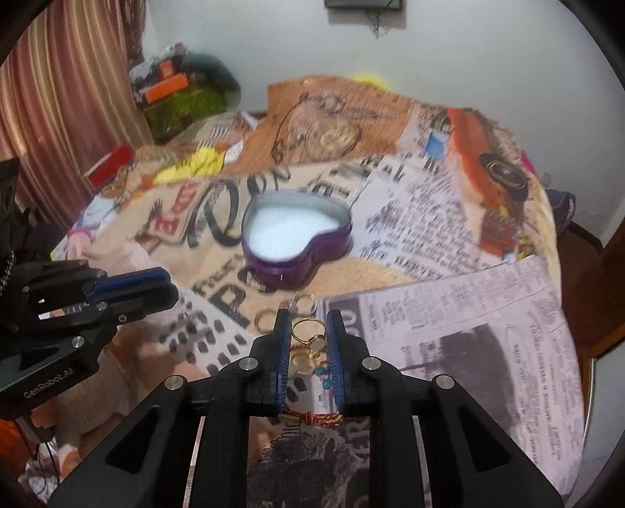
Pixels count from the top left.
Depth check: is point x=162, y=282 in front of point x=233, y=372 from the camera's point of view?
no

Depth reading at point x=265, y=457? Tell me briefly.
The z-distance from the camera to point x=265, y=457 is 10 cm.

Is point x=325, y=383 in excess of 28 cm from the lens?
no

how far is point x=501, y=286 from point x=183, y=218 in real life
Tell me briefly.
Taking depth into account, point x=183, y=218 and point x=501, y=286 are 37 cm apart.

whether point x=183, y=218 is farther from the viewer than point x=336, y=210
yes

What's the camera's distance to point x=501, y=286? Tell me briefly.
Point x=501, y=286 is at a depth of 17 cm.

